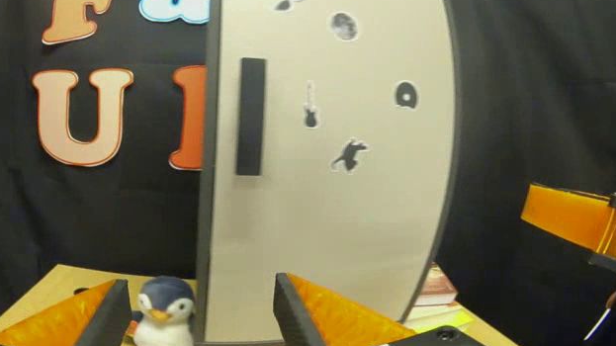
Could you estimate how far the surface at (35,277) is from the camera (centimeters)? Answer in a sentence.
The distance between the lens and the surface at (35,277) is 77.8cm.

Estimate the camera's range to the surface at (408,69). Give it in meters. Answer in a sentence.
Looking through the camera, the surface at (408,69) is about 0.425m away.

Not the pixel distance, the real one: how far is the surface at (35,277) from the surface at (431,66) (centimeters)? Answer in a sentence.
The 3D distance between the surface at (35,277) and the surface at (431,66) comes to 133.5cm.

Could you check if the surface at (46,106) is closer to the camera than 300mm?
Nope

